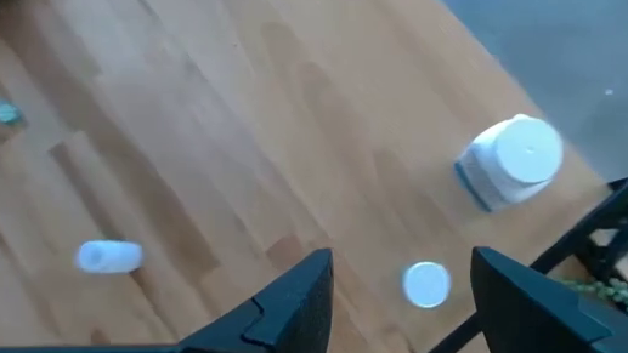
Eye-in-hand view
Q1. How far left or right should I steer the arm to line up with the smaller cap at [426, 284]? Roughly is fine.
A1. Maybe 0.02 meters to the right.

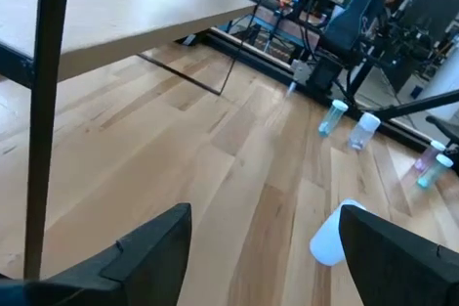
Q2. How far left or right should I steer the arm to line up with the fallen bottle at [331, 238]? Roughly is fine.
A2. Maybe 0.07 meters to the right.

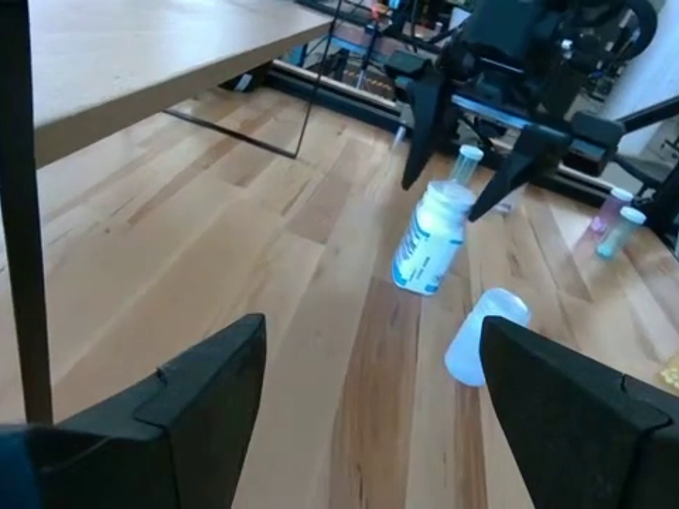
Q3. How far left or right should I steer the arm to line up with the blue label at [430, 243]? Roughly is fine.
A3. Maybe 0.06 meters to the right.

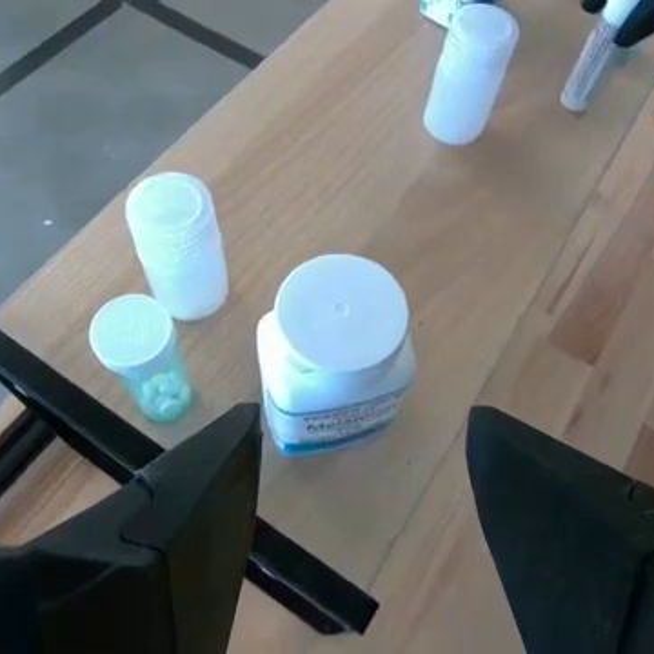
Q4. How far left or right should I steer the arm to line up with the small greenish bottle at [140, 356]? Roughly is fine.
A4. Maybe 0.07 meters to the left.

